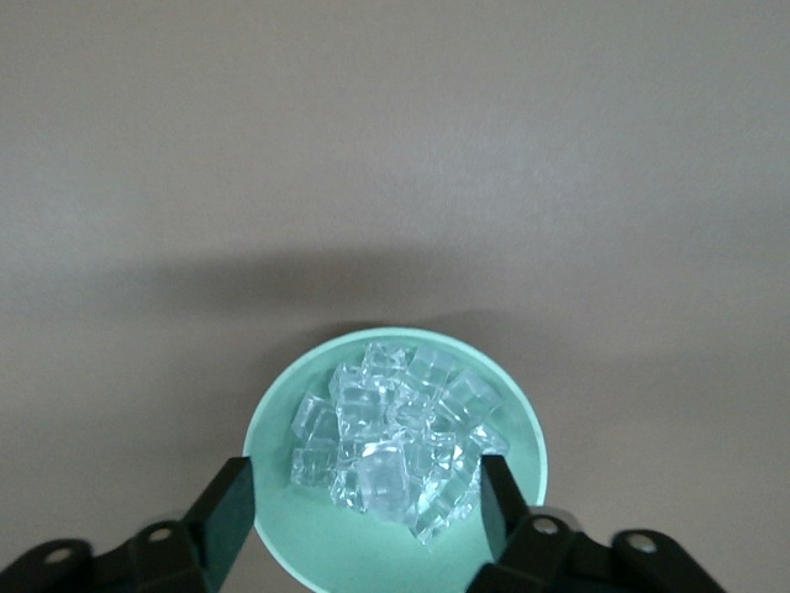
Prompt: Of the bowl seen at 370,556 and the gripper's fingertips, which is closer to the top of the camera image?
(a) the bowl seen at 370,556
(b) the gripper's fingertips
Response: (b) the gripper's fingertips

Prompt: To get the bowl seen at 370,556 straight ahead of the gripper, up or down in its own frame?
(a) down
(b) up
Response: (a) down

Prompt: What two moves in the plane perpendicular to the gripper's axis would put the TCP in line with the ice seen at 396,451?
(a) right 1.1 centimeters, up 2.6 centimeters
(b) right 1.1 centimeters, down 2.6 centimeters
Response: (b) right 1.1 centimeters, down 2.6 centimeters

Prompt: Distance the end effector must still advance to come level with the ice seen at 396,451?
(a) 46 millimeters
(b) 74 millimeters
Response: (b) 74 millimeters

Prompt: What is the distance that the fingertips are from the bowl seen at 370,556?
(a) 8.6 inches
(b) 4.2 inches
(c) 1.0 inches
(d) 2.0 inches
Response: (b) 4.2 inches

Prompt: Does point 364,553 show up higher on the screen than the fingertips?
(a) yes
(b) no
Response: (b) no

